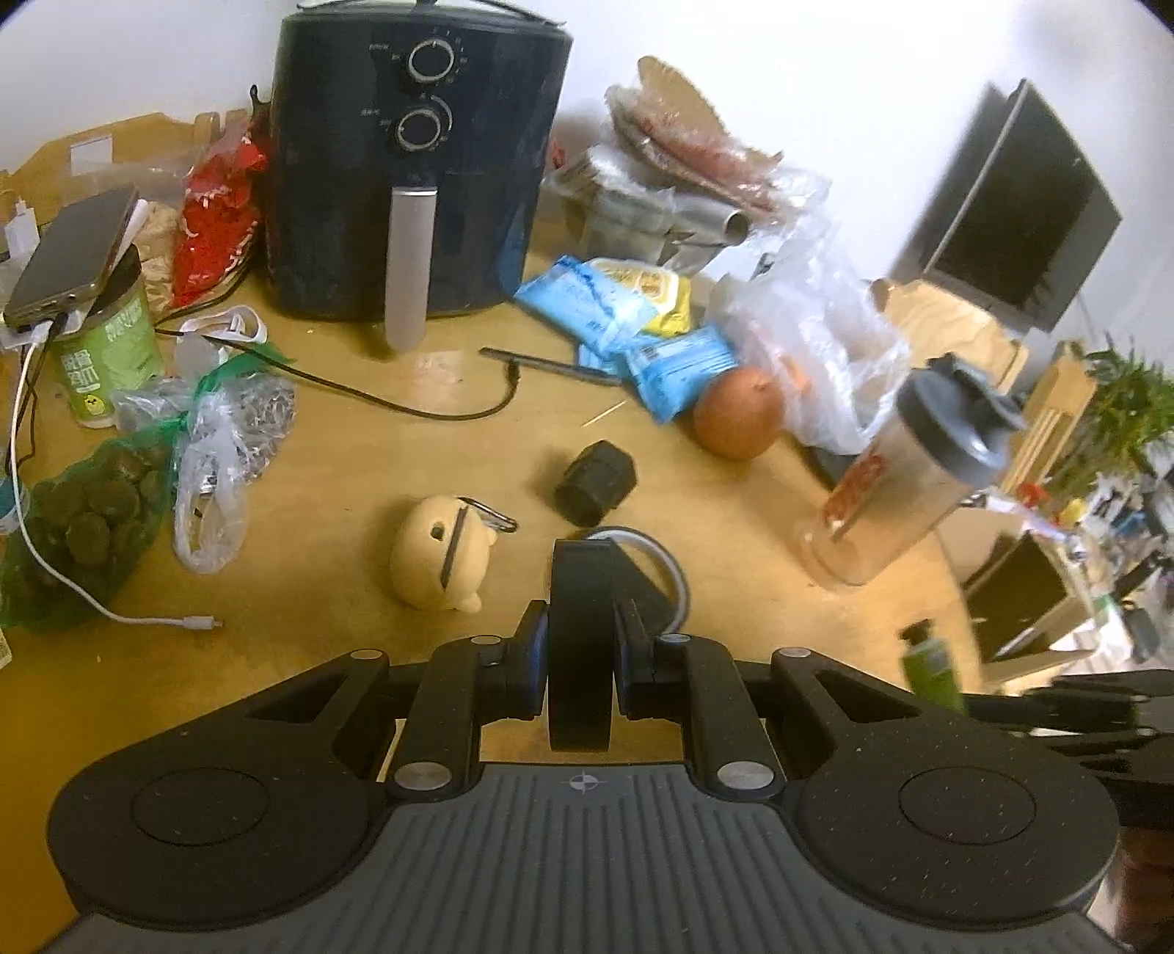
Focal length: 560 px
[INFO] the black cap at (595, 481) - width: 3cm
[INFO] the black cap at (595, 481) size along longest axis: 5cm
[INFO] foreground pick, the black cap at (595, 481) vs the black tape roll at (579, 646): the black tape roll
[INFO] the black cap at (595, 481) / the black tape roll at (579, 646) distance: 16cm
